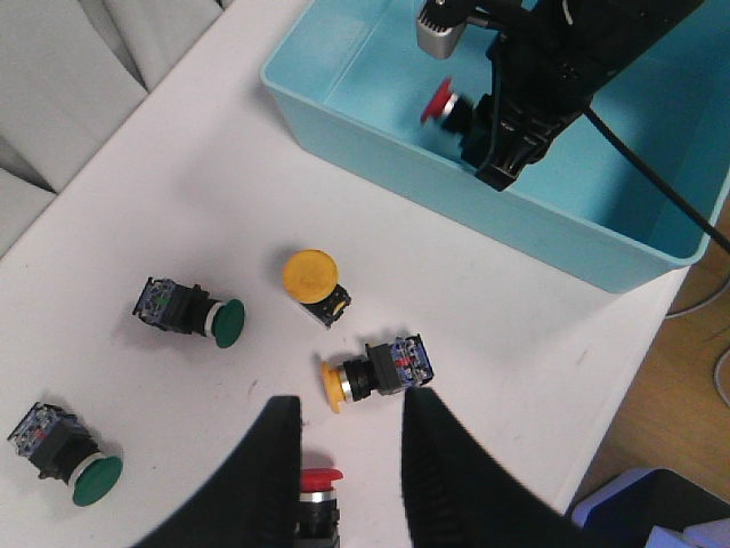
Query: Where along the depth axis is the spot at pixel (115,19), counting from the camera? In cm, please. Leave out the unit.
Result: 46.2
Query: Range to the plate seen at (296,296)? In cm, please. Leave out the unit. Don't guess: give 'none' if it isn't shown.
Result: none
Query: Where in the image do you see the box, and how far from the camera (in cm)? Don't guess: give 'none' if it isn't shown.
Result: (456,206), 43.3cm
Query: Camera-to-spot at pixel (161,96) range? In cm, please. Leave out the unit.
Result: 53.9
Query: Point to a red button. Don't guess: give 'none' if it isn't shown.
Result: (317,477)
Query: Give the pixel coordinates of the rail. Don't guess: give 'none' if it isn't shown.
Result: none
